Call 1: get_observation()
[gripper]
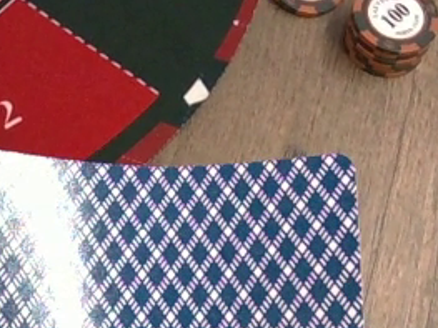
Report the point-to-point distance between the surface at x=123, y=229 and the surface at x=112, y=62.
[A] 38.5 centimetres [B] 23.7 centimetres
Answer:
[B]
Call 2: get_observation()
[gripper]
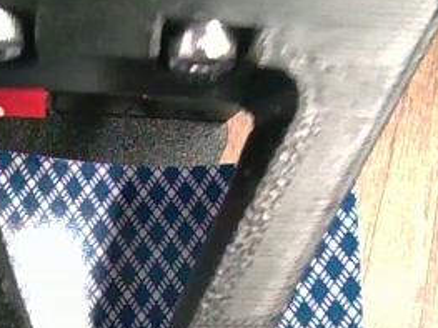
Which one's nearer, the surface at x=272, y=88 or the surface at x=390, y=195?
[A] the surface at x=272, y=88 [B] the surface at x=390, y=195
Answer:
[A]
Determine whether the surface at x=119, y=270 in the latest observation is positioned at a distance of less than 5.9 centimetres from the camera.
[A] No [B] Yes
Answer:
[A]
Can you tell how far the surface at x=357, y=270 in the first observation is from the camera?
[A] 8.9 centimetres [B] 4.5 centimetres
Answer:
[A]
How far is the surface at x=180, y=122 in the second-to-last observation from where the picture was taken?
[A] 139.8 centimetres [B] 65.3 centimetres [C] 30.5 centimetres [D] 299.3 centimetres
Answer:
[C]
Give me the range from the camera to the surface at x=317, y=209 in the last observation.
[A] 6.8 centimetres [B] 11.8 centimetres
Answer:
[A]
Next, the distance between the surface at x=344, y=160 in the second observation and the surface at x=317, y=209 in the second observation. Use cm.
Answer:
0.5 centimetres
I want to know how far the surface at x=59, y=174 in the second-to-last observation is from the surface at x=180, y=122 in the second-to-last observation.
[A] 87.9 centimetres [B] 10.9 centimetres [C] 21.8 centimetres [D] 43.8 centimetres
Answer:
[C]
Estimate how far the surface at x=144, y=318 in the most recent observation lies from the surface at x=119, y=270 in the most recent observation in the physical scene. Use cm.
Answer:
0.7 centimetres
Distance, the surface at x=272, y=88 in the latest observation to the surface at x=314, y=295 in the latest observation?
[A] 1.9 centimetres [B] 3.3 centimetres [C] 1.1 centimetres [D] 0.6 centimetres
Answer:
[B]
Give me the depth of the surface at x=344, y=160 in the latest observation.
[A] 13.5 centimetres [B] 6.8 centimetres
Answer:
[B]
